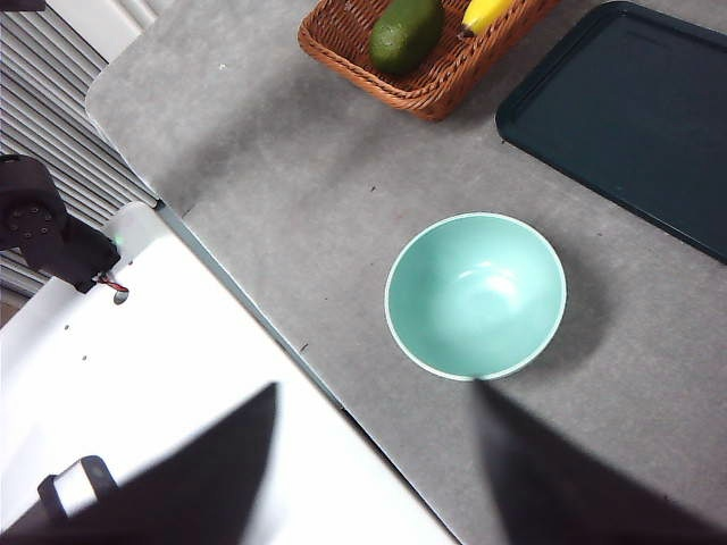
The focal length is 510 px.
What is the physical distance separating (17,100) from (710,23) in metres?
1.48

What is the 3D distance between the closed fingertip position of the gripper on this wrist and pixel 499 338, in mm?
259

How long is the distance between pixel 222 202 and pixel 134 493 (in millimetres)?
488

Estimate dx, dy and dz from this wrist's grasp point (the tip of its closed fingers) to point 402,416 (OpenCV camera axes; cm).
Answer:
(2.1, 7.8, 25.8)

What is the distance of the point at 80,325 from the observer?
54.0 cm

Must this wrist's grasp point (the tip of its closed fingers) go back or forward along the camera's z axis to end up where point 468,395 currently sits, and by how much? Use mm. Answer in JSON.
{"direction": "forward", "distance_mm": 247}

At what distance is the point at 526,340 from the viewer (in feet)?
1.11

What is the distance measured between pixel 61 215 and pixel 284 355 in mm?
230

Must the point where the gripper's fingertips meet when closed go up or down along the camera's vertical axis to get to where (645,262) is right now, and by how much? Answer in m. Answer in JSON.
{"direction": "up", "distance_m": 0.035}

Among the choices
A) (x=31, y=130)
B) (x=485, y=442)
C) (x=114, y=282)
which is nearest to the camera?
(x=485, y=442)

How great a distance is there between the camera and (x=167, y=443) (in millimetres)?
444

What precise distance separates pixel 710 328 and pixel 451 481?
0.646 feet

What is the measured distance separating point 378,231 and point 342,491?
8.41 inches

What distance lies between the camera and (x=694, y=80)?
0.40 metres

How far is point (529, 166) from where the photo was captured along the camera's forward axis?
0.43 m

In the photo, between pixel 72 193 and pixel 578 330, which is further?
pixel 72 193

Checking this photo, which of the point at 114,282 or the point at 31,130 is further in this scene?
the point at 31,130

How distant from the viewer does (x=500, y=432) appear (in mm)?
96

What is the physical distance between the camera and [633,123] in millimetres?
406

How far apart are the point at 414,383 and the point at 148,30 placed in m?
0.65

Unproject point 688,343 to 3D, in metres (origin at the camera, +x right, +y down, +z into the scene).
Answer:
(0.205, 0.047, 0.333)

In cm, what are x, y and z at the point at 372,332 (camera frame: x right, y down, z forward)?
(0.0, 5.0, 41.7)

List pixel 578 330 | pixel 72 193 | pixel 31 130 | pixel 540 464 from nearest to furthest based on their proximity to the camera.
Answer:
pixel 540 464, pixel 578 330, pixel 31 130, pixel 72 193

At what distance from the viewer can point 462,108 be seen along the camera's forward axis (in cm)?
47.4

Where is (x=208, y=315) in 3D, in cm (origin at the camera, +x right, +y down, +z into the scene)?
(-15.5, 4.2, 48.4)

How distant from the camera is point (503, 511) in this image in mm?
98

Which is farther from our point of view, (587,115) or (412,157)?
(412,157)
